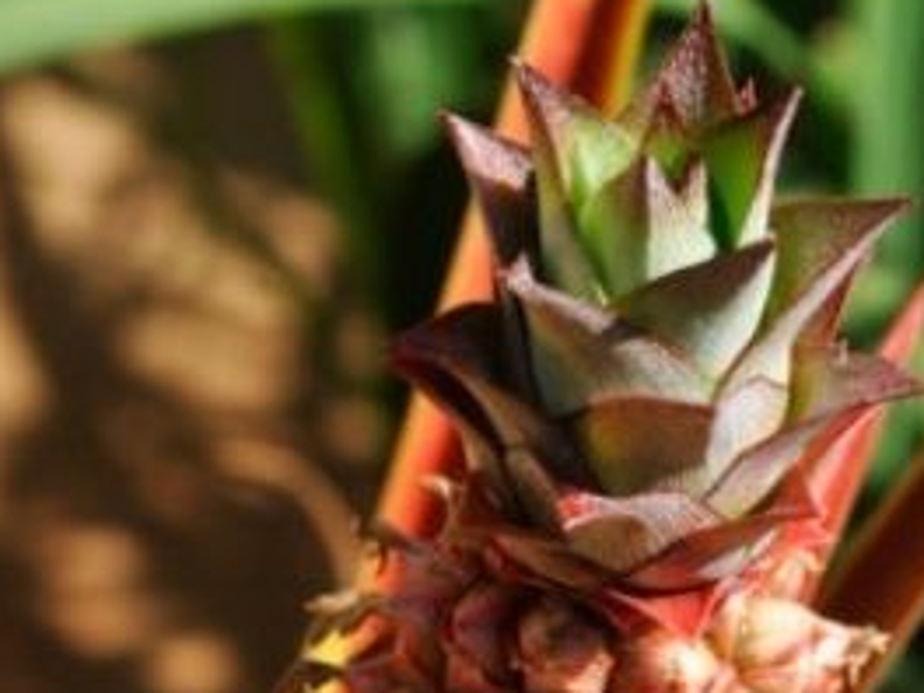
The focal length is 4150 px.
**Question:** Can the hand, opened 1 inch, get around the pineapple crown?
**Answer:** No

**Question:** distance camera the ornamental pineapple
Measure in inches.
**Answer:** 20.2 inches

**Question:** How far away from the viewer does the pineapple crown sit? Measure in inches.
**Answer:** 19.5 inches

